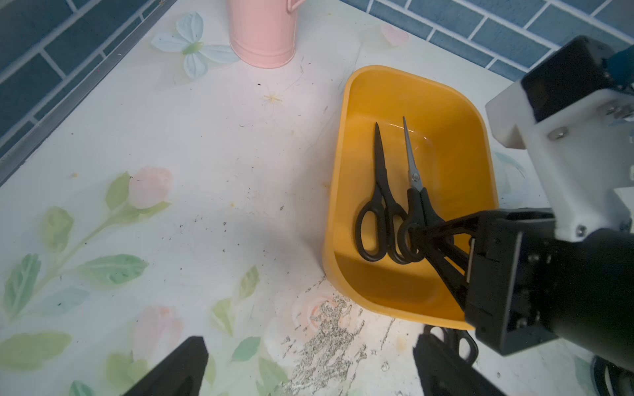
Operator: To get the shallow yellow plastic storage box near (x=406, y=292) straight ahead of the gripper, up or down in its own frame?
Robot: down
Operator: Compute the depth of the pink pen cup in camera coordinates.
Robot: 0.256 m
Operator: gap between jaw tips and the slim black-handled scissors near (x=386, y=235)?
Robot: 0.170 m
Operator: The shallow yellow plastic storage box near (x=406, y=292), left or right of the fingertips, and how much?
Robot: right: 0.101 m
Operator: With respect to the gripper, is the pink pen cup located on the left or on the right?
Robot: left
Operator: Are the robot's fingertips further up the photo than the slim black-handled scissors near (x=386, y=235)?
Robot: no
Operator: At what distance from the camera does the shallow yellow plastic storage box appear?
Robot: 0.235 m
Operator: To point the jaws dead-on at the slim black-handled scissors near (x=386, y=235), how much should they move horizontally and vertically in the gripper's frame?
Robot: right: 0.082 m, down: 0.047 m
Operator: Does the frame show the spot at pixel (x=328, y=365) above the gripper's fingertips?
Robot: no
